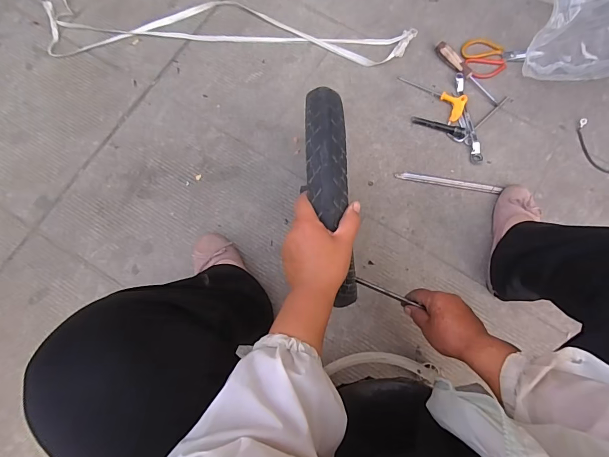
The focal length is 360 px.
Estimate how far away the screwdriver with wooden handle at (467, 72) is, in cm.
85.4
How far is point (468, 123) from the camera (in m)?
0.82
